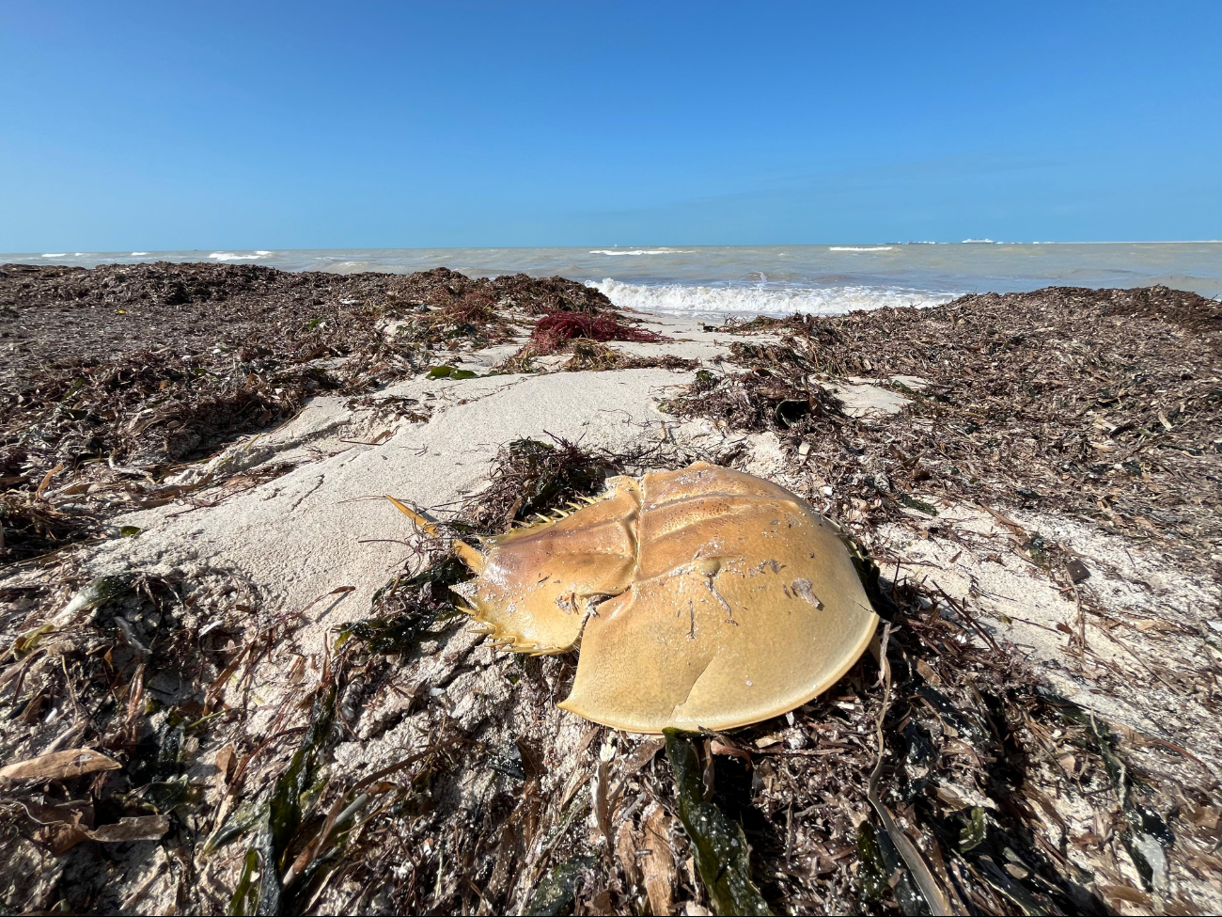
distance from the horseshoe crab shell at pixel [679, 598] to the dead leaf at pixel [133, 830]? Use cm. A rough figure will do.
About 30 cm.
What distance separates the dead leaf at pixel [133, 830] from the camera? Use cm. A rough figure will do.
It's about 30 cm away.
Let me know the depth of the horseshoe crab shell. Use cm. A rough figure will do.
Roughly 29 cm.
